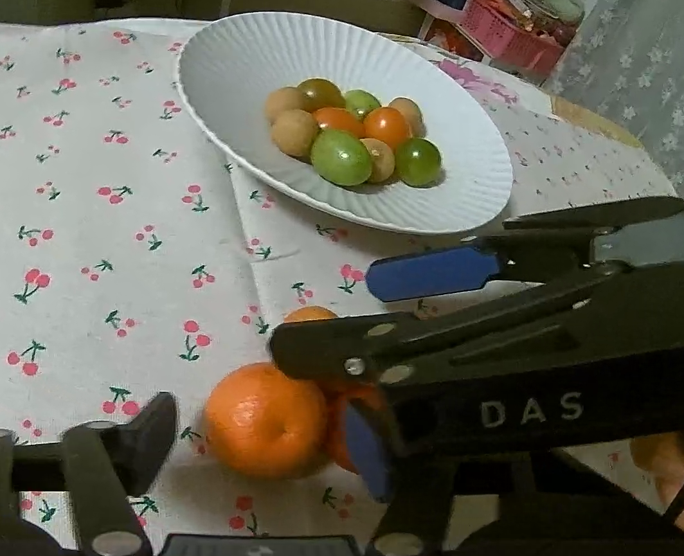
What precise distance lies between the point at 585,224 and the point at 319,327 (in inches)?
4.17

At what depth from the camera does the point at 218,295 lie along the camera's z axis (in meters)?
0.210

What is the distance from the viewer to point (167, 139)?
0.254 m

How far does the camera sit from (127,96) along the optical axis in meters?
0.267

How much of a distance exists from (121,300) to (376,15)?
1408mm

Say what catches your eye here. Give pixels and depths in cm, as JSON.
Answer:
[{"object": "cherry-print cloth", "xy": [69, 240], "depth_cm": 19.6}]

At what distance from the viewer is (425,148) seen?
0.864 feet

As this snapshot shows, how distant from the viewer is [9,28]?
251mm

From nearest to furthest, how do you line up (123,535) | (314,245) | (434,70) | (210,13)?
(123,535) < (314,245) < (434,70) < (210,13)

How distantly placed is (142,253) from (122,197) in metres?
0.037

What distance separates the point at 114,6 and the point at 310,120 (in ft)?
3.335

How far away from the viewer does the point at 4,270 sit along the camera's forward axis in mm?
174

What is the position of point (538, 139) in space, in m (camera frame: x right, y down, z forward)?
(0.206, -0.141, 0.451)

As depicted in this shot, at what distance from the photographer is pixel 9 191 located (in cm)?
19.7

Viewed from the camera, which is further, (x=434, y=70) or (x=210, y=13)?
(x=210, y=13)

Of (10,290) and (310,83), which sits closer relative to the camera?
(10,290)

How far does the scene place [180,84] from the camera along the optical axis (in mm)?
220

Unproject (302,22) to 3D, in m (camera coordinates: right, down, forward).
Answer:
(-0.022, -0.189, 0.317)
